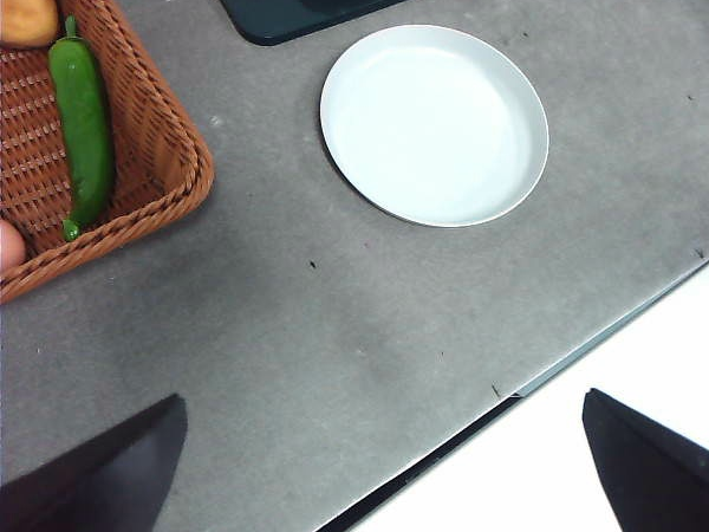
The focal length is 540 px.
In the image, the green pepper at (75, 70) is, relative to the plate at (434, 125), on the left.
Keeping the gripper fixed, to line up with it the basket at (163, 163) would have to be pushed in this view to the right.
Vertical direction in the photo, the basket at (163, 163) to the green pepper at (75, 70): up.
